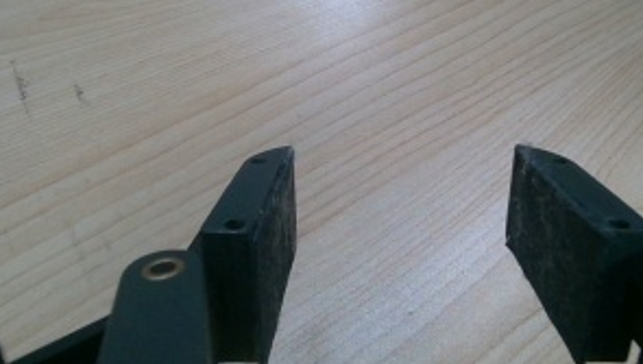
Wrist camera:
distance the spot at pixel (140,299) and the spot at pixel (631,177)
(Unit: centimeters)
18.2 cm

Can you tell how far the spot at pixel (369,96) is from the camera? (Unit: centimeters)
20.3 cm

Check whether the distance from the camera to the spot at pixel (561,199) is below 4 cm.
no

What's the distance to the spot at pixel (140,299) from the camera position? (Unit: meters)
0.065 m

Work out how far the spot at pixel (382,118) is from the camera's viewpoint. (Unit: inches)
7.7 in

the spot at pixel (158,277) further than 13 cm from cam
no

